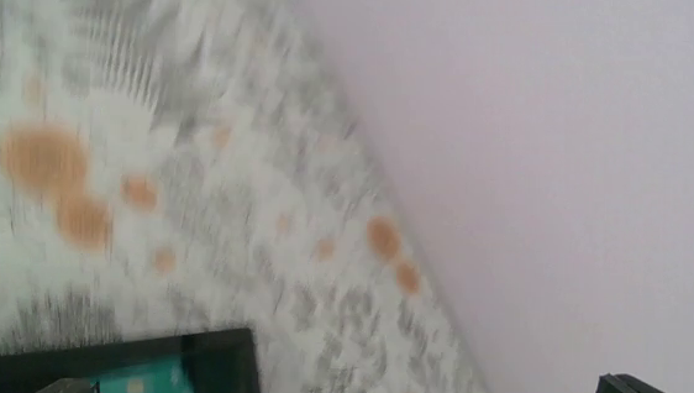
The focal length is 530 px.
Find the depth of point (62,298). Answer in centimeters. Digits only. 27.8
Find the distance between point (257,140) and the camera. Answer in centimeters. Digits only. 40.5
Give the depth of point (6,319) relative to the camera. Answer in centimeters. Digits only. 25.8
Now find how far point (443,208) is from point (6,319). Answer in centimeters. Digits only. 32.7
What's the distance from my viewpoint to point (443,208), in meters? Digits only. 0.458
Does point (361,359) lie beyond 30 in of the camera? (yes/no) no
